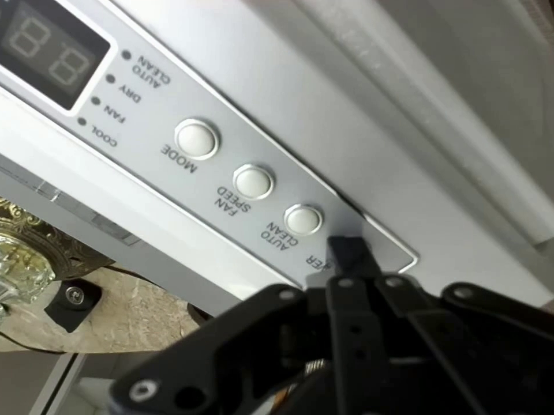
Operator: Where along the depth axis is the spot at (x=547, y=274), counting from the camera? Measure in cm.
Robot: 19.3 centimeters
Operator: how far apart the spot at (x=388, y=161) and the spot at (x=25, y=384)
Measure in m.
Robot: 1.481 meters
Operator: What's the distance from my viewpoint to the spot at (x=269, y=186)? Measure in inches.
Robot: 6.4 inches
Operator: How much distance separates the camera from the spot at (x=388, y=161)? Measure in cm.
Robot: 15.5 centimeters
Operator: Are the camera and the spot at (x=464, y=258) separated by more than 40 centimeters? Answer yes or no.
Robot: no
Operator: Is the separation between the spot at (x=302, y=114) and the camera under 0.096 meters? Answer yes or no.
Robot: no
